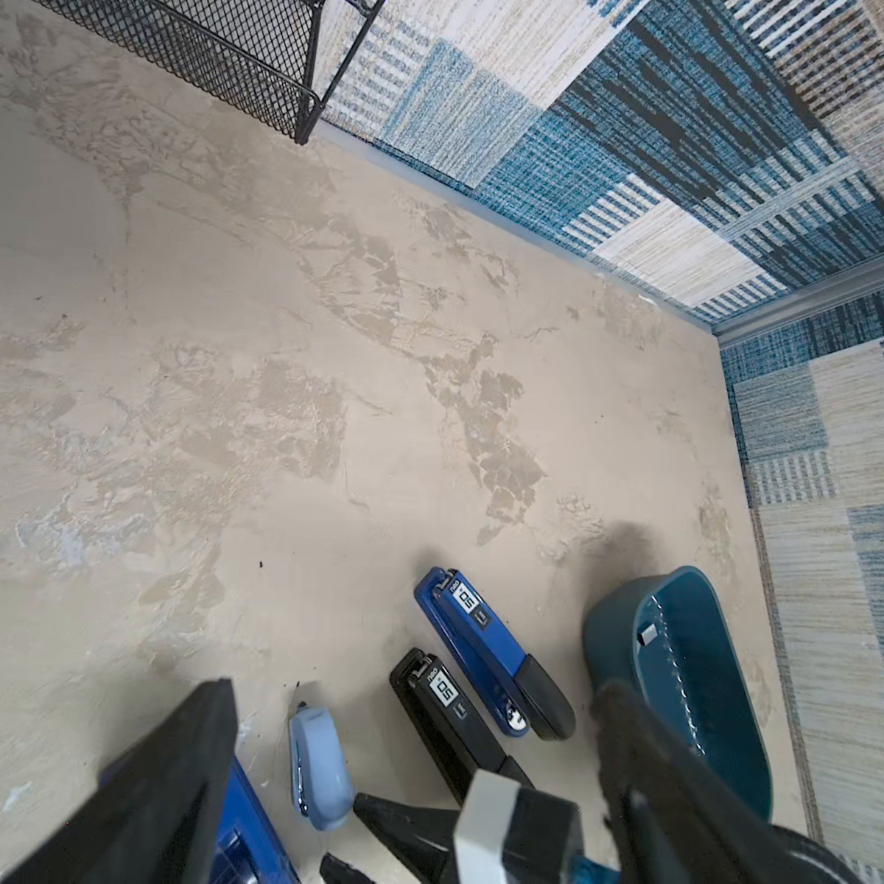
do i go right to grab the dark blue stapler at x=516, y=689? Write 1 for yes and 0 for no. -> 1
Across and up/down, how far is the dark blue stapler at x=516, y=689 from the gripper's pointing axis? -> right: 82 millimeters, down: 246 millimeters
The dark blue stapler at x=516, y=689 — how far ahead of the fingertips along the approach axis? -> 189 millimeters
